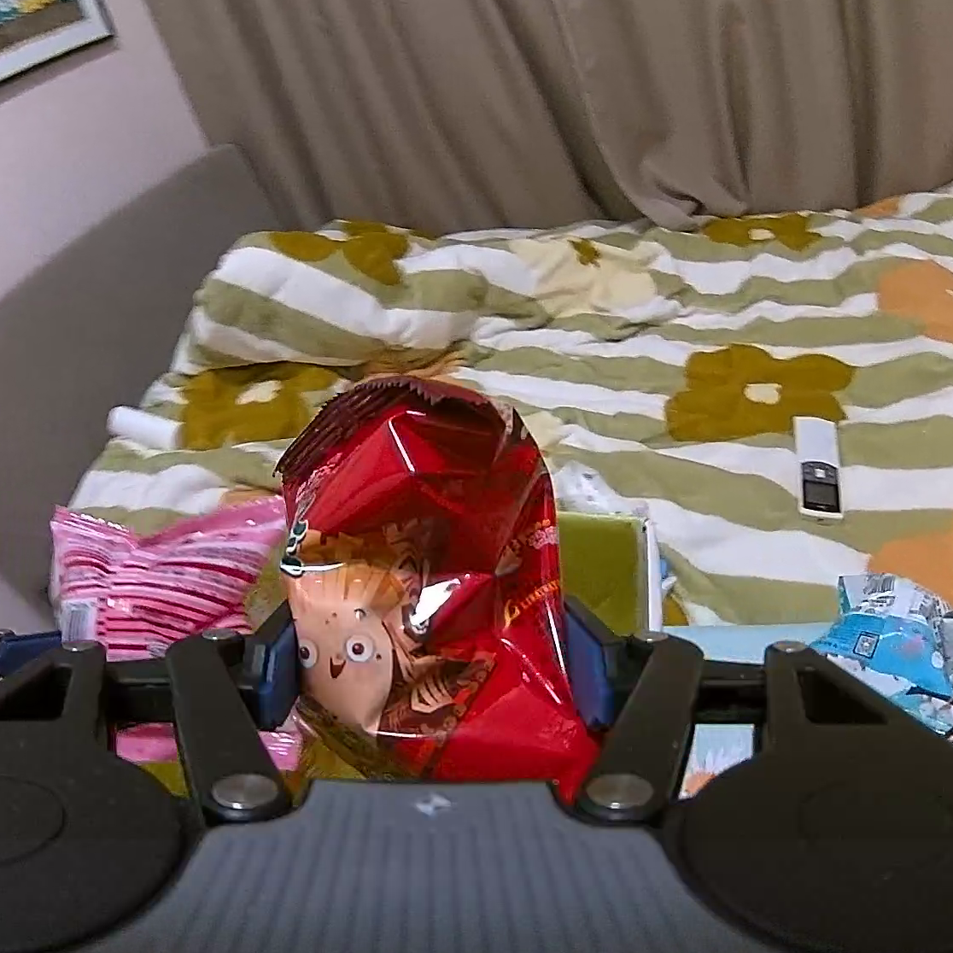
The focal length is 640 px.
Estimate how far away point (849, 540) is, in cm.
57.0
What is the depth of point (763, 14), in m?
0.88
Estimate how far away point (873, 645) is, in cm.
27.0
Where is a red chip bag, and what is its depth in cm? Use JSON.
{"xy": [420, 569], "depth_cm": 11.9}
